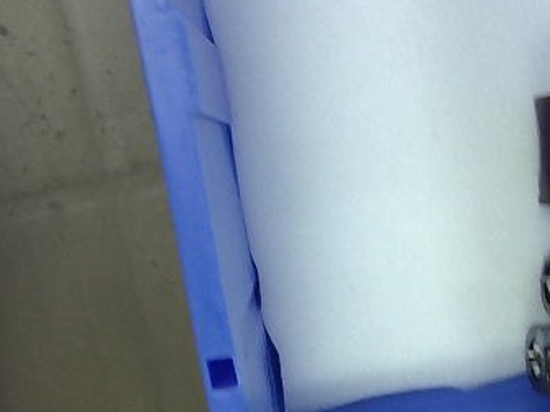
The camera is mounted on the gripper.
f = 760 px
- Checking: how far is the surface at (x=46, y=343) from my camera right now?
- 0.378 m
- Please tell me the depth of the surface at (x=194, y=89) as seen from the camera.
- 0.234 m
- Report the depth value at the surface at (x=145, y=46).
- 0.230 m
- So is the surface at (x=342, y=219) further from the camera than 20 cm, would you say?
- Yes
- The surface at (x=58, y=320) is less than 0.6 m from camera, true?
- Yes
